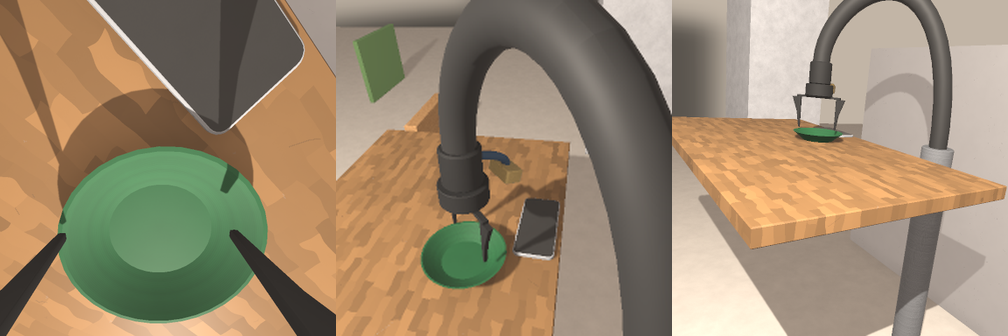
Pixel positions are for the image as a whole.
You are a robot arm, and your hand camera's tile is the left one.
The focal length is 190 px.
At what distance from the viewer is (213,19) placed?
0.11 meters

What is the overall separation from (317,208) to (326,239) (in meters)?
0.03

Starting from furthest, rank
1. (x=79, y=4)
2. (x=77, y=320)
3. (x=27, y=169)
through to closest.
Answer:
(x=77, y=320)
(x=27, y=169)
(x=79, y=4)

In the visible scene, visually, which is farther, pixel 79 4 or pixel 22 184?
pixel 22 184

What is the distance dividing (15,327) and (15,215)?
0.13m

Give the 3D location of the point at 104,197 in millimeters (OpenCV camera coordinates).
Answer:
(-46, 21, 131)

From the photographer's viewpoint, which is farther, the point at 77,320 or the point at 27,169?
the point at 77,320

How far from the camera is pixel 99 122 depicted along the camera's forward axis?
12.6 cm

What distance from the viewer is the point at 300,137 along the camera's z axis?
150 mm

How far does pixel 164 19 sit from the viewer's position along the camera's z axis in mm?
108

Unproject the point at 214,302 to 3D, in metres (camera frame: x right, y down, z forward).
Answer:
(0.036, 0.108, 0.159)

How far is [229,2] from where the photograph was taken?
0.362 ft

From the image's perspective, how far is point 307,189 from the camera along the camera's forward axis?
16.4 cm

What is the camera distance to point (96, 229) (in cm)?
14.0

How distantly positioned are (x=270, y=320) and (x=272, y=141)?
0.18 meters

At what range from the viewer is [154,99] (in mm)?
127

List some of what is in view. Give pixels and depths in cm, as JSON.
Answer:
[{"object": "plate", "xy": [160, 234], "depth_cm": 15.5}]

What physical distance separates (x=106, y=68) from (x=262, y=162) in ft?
0.42
